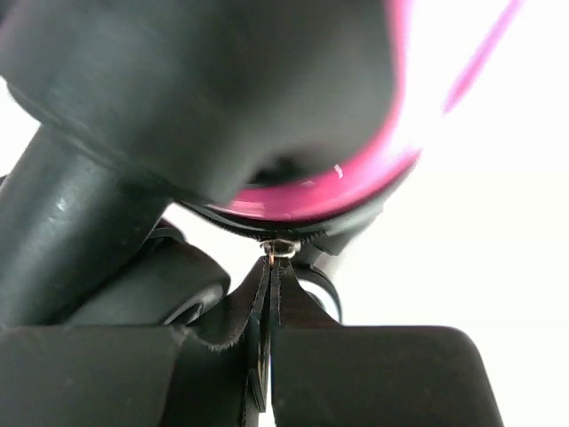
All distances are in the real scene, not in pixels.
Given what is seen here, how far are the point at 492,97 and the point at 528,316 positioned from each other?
0.151 metres

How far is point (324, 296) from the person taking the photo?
0.759ft

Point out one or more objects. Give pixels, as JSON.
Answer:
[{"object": "small metal ring", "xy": [281, 252]}]

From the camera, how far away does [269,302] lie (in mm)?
96

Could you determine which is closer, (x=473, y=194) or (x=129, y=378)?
(x=129, y=378)

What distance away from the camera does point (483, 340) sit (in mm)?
220

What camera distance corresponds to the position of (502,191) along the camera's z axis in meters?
0.239

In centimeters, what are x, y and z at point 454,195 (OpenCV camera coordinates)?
(11.7, -1.4, 24.7)

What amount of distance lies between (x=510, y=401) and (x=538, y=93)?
20.2 cm

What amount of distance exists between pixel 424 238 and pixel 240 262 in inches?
5.49

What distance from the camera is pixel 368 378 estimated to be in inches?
1.21

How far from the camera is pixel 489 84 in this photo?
252mm

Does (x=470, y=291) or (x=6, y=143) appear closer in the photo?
(x=470, y=291)

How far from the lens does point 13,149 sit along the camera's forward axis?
36.1cm

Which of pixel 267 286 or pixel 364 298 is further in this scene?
pixel 364 298

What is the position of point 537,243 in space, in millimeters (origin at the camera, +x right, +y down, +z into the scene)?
(161, 18, 226)

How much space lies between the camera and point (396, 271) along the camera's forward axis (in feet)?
0.815

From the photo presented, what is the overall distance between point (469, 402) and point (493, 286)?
23.2 centimetres
